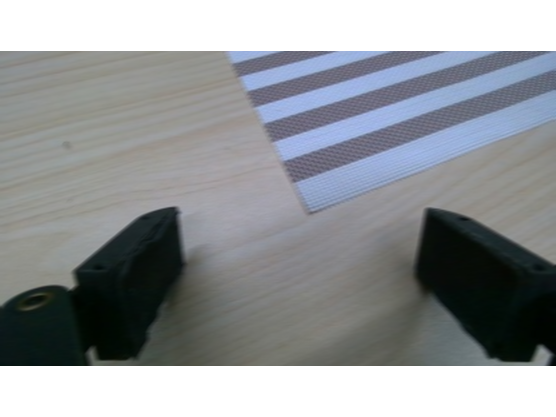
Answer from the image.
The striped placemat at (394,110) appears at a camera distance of 5.4 in.
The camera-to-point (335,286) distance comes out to 3.9 in.
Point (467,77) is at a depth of 5.9 in.
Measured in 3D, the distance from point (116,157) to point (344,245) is 4.0 in.
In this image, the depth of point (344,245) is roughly 4.2 in.
